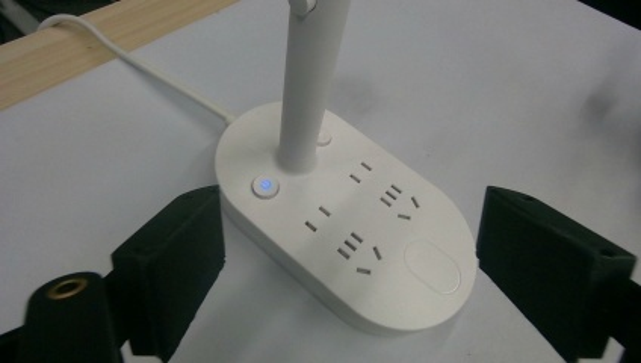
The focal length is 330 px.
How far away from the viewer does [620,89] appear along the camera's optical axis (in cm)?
35.3

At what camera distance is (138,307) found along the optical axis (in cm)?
6.6

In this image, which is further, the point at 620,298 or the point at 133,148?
the point at 133,148

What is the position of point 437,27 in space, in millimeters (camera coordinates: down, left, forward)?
(-169, -128, 358)

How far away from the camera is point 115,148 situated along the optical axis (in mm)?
226

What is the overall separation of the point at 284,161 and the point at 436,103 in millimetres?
175

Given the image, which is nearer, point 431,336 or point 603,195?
point 431,336

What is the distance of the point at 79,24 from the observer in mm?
297

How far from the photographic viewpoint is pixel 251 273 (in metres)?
0.20

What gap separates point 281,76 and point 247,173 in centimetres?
12.3

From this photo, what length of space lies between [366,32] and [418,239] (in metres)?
0.23

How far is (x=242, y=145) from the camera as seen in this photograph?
20.7 cm

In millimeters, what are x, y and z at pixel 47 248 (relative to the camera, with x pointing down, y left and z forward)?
(39, 159, 189)

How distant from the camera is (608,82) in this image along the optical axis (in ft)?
1.17

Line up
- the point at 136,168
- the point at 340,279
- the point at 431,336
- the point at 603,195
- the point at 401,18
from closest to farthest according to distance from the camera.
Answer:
1. the point at 340,279
2. the point at 431,336
3. the point at 136,168
4. the point at 603,195
5. the point at 401,18

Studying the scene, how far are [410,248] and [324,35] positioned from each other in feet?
0.42

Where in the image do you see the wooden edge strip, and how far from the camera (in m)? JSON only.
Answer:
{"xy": [129, 27], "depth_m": 0.311}

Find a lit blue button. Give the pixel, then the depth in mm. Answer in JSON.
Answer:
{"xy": [263, 185], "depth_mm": 194}

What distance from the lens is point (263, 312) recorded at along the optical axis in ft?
0.62
